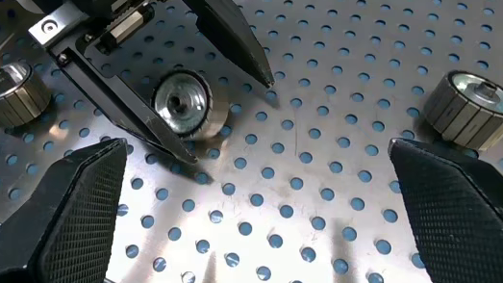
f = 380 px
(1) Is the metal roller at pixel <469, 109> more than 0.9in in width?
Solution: yes
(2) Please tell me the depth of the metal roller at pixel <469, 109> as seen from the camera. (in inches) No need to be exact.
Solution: 7
